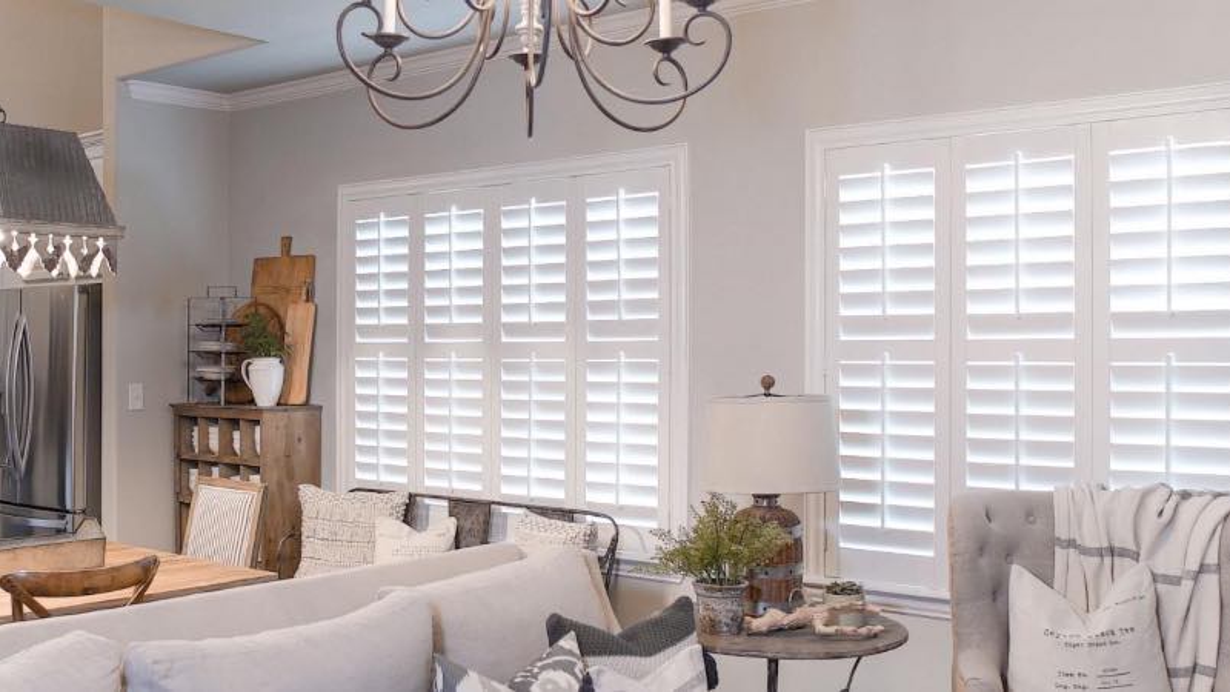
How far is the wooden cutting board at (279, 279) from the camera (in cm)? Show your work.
Endpoints: (284, 235), (284, 313)
Real size ≈ 31.3 cm
Apparent size = 313 - 235 = 78 px
Focal length ≈ 1330 px
Depth = focal length · real size / apparent size = 1330 · 31.3 / 78 = 533.7 cm
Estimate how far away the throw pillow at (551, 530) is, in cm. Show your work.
Endpoints: (506, 526), (596, 535)
Real size ≈ 28.2 cm
Apparent size = √((596 - 506)² + (535 - 526)²) = 90 px
Depth = focal length · real size / apparent size = 1330 · 28.2 / 90 = 416.7 cm
